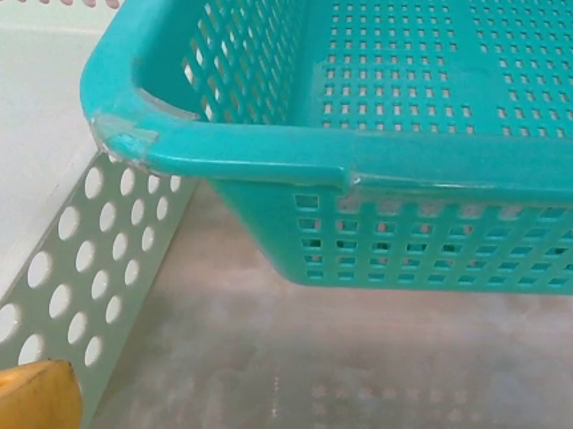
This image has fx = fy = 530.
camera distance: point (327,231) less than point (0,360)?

no

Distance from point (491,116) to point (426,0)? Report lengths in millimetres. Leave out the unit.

121

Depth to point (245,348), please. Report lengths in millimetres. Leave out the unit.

190

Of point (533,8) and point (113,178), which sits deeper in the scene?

point (533,8)

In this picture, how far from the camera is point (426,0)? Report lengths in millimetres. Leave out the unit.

333

